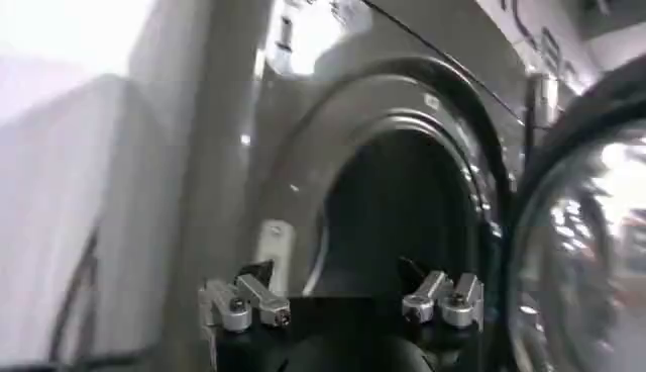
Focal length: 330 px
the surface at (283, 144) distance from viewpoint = 33.4 cm.
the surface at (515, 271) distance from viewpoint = 61.7 cm.
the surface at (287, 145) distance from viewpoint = 33.8 cm.
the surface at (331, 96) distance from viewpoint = 37.1 cm.
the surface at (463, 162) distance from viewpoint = 56.2 cm.
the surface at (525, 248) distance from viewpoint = 62.4 cm.
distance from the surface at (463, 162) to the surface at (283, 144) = 35.9 cm.
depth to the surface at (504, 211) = 64.4 cm.
